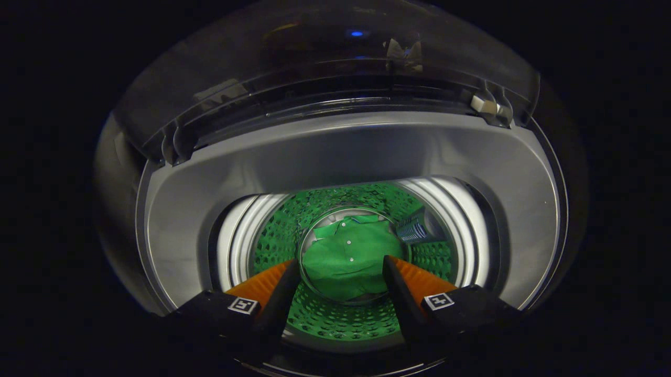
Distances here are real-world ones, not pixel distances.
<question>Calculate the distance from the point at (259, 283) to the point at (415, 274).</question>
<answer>4.6 inches.</answer>
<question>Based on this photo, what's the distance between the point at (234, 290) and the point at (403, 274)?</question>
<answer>4.9 inches.</answer>
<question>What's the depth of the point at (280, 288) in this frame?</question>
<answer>3.6 inches.</answer>
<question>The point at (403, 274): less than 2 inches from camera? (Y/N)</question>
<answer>N.</answer>
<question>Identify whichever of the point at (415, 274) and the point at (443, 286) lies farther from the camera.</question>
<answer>The point at (415, 274).</answer>
